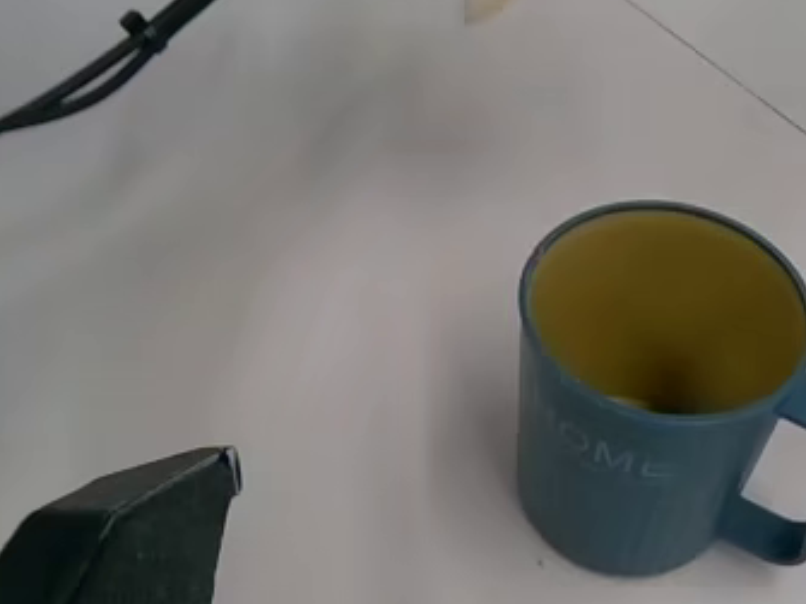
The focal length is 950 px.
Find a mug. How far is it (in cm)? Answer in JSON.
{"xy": [646, 460], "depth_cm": 24.3}
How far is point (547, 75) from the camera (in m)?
0.48
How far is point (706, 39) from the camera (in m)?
0.51
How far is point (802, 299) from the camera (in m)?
0.25
